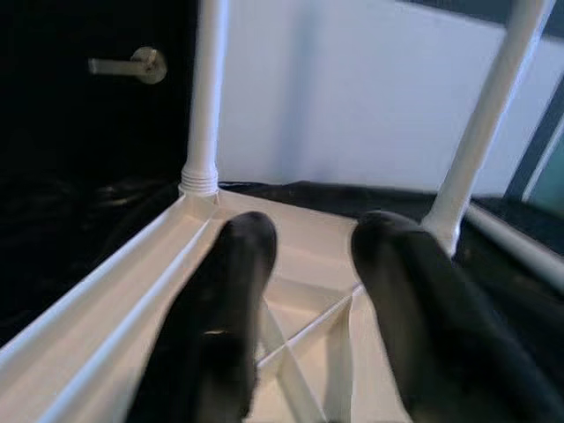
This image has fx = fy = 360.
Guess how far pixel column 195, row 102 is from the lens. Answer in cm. 41.8 centimetres
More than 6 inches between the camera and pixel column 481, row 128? yep
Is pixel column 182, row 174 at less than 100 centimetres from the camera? yep
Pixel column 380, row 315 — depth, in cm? 8.2 centimetres
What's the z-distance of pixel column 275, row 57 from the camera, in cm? 59.8 centimetres
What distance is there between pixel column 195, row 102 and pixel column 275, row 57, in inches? 9.5 inches
